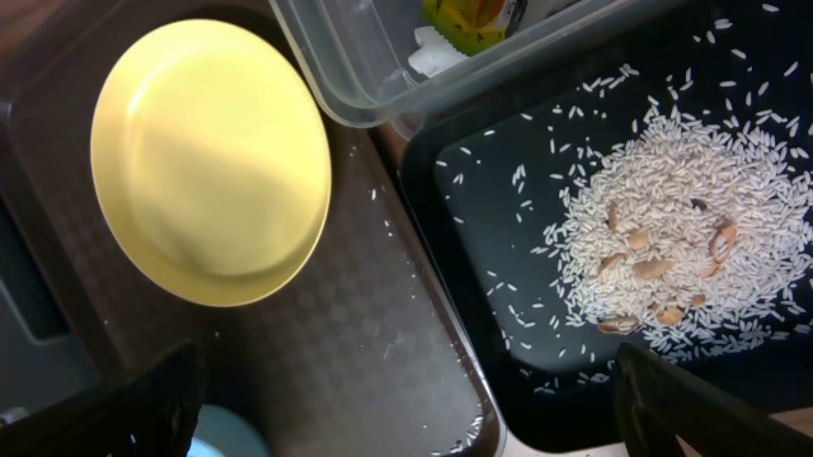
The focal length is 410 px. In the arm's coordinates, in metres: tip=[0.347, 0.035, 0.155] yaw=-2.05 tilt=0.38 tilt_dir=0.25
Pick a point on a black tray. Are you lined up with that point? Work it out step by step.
Black tray: pixel (563, 423)
Where the gripper would land: (472, 246)
Offset right in the picture ≈ 0.058 m
Offset up in the picture ≈ -0.104 m
Picture right, in the arm's axes = (cos(yaw), sin(yaw)) = (cos(-2.05), sin(-2.05)) = (-0.461, -0.887)
Picture up, in the arm's axes = (-sin(yaw), cos(yaw)) = (0.887, -0.461)
Move = offset right · picture right + offset up · picture up = 0.058 · (-0.461, -0.887) + (-0.104) · (0.887, -0.461) = (-0.119, -0.004) m
Goal = tip + move = (0.347, 0.035) + (-0.119, -0.004) = (0.228, 0.031) m
Distance to move = √((-0.119)² + (-0.004)²) = 0.119 m
Lined up (within 0.02 m)? 0.119 ≥ 0.02, so no
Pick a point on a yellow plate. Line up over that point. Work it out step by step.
Yellow plate: pixel (210, 156)
Where the gripper would land: (472, 246)
Offset right in the picture ≈ -0.182 m
Offset up in the picture ≈ 0.054 m
Picture right, in the arm's axes = (cos(yaw), sin(yaw)) = (cos(-2.05), sin(-2.05)) = (-0.461, -0.887)
Picture up, in the arm's axes = (-sin(yaw), cos(yaw)) = (0.887, -0.461)
Move = offset right · picture right + offset up · picture up = -0.182 · (-0.461, -0.887) + 0.054 · (0.887, -0.461) = (0.132, 0.137) m
Goal = tip + move = (0.347, 0.035) + (0.132, 0.137) = (0.479, 0.172) m
Distance to move = √(0.132² + 0.137²) = 0.190 m
Lined up before the move (within 0.02 m)? 0.190 ≥ 0.02, so no
